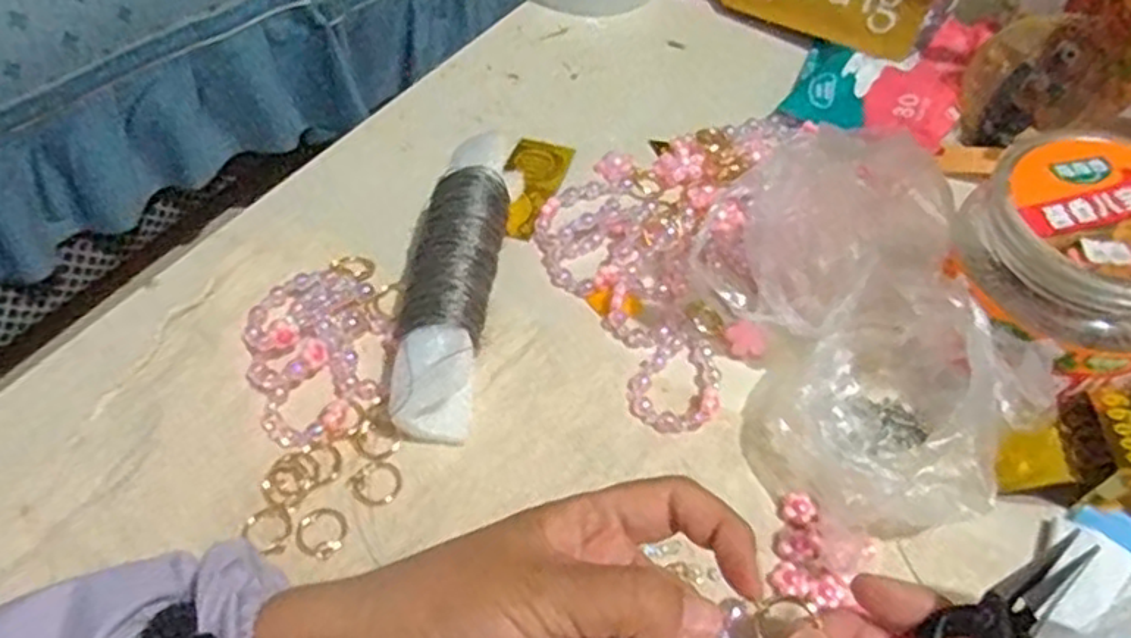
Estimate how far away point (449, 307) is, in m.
0.420
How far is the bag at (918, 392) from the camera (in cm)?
37.9
